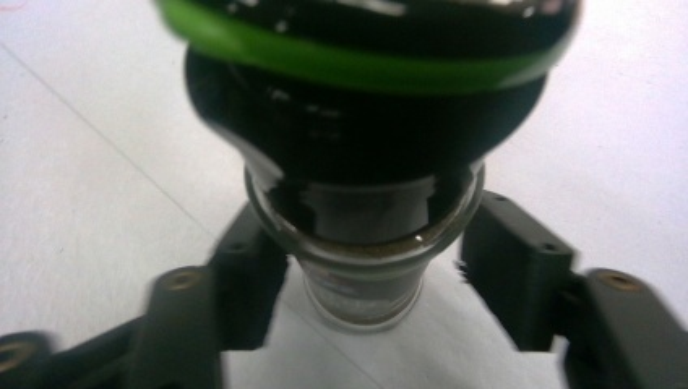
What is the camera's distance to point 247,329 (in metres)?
0.07

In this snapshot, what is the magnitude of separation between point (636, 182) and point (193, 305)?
0.563 ft

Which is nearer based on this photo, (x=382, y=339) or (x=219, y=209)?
(x=382, y=339)

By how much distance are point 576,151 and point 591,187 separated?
0.71 inches

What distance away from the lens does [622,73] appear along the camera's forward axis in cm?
17.4

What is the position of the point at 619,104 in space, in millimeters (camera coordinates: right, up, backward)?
(130, 42, -165)

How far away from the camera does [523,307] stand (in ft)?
0.23

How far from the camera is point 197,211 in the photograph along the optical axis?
0.15 m

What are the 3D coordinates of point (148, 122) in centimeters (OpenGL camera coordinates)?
(-9.6, 3.6, -17.3)

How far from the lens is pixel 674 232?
13.4cm

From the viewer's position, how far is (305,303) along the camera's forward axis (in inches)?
5.01

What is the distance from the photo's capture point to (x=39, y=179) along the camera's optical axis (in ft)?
0.53

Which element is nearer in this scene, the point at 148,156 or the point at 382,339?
the point at 382,339

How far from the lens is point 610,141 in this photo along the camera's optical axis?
155 millimetres

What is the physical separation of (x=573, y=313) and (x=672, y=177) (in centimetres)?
12.9

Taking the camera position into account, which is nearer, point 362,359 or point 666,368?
point 666,368

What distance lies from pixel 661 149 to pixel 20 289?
0.27 m
